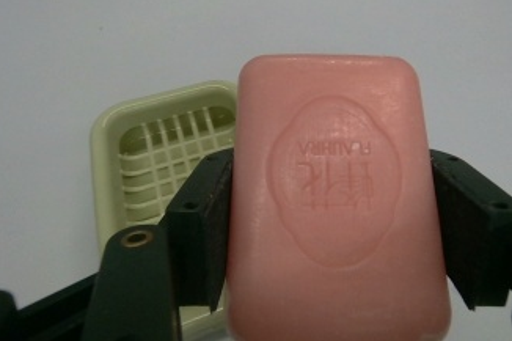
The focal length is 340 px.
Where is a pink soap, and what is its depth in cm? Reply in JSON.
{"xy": [336, 266], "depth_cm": 7.5}
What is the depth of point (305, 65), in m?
0.090
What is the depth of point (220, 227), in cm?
7.6
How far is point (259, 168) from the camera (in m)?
0.081
